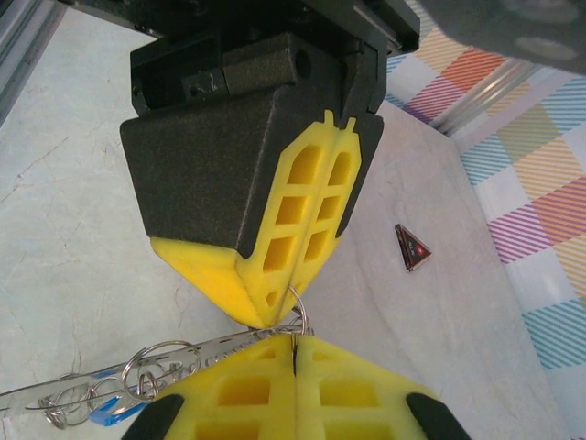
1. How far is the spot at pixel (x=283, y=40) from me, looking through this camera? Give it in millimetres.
73
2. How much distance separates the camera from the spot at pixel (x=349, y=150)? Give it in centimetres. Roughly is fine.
10
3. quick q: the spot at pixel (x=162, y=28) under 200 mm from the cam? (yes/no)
Yes
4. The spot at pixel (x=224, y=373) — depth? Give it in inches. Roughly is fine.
3
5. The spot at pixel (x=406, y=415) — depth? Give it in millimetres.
58
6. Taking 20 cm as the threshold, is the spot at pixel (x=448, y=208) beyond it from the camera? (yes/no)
Yes
